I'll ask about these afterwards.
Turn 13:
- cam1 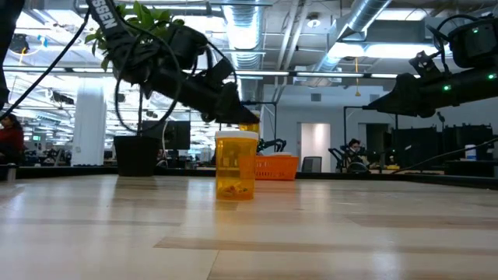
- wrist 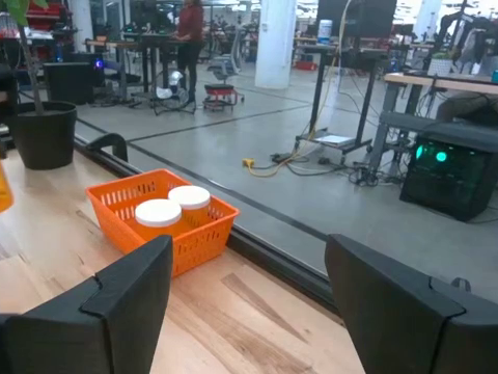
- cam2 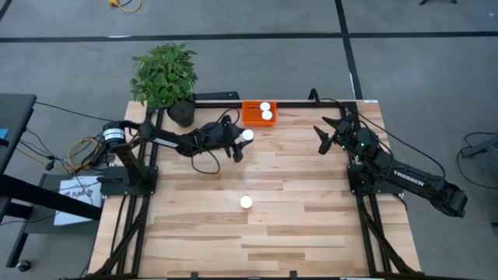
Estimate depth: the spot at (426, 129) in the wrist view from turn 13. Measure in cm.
That's 249 centimeters.
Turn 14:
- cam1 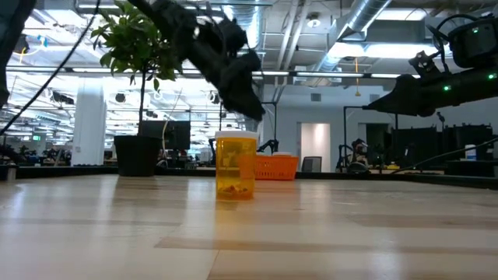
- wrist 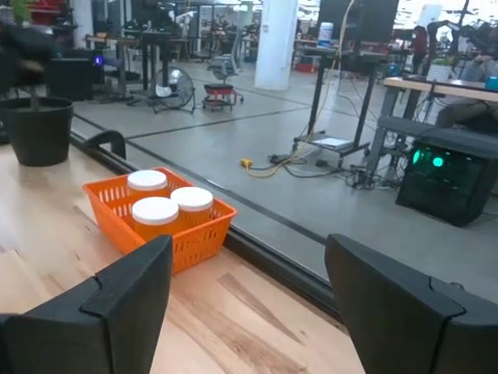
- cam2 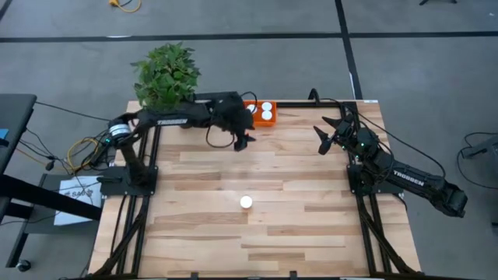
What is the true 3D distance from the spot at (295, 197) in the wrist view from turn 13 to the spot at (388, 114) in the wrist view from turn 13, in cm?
It's about 102 centimeters.
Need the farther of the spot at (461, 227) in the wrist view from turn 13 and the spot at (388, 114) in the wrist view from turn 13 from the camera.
That would be the spot at (388, 114) in the wrist view from turn 13.
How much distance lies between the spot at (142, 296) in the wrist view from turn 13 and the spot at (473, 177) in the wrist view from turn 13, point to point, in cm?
They're about 265 centimeters apart.
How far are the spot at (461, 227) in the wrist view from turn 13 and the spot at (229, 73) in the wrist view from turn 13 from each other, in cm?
I get 403 centimeters.
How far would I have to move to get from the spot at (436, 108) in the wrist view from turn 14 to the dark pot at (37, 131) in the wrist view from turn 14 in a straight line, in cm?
Roughly 319 centimeters in a straight line.
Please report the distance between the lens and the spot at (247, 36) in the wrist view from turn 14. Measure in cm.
Roughly 508 centimeters.
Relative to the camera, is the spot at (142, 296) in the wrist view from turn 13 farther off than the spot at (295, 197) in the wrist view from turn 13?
No.
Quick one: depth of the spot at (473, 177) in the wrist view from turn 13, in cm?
The camera is 229 centimeters from the spot at (473, 177) in the wrist view from turn 13.
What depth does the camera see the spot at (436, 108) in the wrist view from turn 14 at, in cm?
Close to 300 centimeters.
